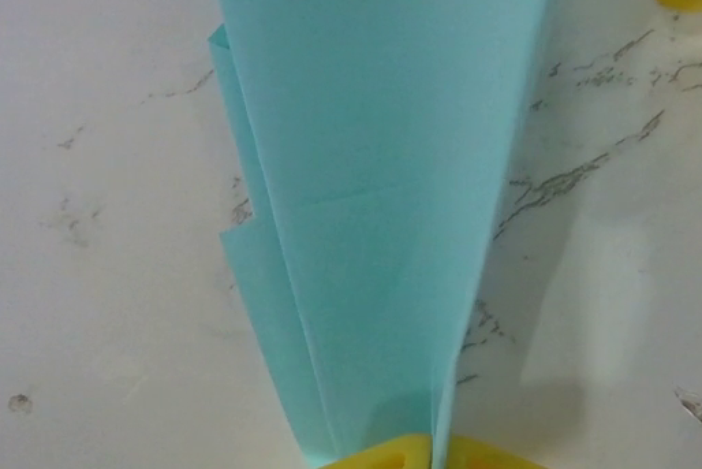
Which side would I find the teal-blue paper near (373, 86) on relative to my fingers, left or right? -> left
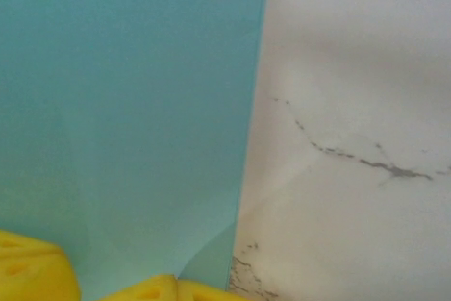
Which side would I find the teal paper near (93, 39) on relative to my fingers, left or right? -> left
